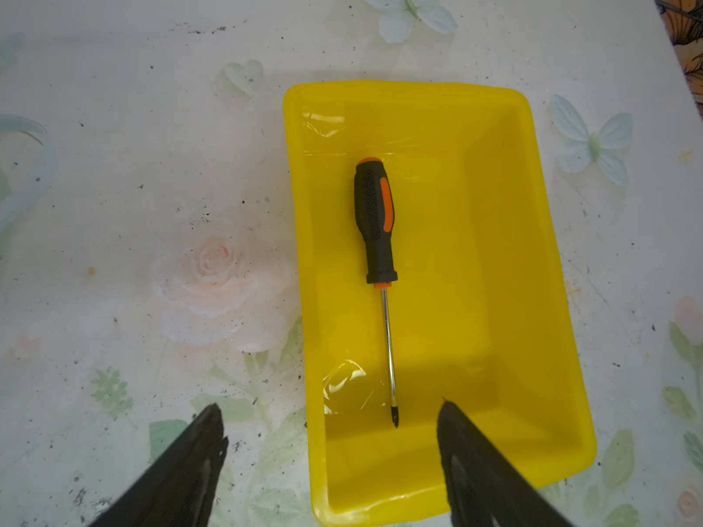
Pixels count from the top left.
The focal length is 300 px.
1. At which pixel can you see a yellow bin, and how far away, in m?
(514, 273), 0.241 m
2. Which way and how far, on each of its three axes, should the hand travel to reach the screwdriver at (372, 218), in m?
right: 0.035 m, up: 0.003 m and forward: 0.168 m
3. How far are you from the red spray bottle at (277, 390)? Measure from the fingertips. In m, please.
not in frame
